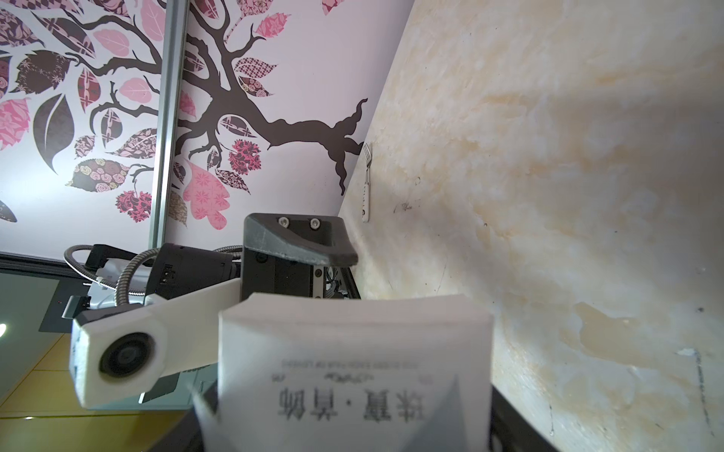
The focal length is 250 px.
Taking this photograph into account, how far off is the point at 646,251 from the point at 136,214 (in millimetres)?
879

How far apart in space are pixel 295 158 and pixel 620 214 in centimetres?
62.4

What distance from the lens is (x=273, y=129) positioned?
2.089 ft

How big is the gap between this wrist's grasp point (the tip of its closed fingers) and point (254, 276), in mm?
98

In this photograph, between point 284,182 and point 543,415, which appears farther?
point 284,182

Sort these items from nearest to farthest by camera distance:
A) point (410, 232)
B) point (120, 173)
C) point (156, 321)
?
point (156, 321) → point (410, 232) → point (120, 173)

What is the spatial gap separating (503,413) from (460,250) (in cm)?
23.1

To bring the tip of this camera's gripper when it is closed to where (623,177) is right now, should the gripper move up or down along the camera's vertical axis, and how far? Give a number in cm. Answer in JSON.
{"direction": "up", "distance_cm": 7.5}

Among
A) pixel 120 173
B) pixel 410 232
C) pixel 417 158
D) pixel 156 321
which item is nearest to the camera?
pixel 156 321

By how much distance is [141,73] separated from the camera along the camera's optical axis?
53.1 centimetres

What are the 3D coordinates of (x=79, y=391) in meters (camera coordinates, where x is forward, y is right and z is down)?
(0.114, -0.123, 0.073)

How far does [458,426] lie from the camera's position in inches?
2.41

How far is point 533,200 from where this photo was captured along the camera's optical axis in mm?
220

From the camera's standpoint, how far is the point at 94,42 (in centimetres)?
49.5

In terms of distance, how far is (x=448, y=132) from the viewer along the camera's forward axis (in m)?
0.347

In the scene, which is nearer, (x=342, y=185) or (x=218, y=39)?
(x=218, y=39)

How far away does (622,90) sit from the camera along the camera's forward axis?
0.178 metres

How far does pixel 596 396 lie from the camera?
0.516ft

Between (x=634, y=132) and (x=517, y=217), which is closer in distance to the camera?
(x=634, y=132)

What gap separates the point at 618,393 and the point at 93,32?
2.810 feet

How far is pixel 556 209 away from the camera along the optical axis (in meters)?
0.201

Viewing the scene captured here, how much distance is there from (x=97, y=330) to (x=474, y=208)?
0.992 feet

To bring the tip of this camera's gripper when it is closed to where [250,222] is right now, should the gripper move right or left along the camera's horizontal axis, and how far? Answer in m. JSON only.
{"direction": "left", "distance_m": 0.065}

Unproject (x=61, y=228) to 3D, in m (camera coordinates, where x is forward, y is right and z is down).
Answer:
(0.616, -0.709, 0.026)

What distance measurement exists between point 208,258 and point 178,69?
0.491 m

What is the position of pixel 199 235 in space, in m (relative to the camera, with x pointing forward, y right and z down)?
(0.699, -0.422, 0.047)

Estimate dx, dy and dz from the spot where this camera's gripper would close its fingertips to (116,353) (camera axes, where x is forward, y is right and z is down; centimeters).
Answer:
(2.7, -11.5, 1.1)
